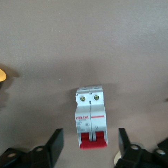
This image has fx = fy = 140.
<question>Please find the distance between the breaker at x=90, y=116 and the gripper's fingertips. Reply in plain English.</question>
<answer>The straight-line distance between the gripper tips and the breaker at x=90, y=116 is 24 millimetres.</answer>
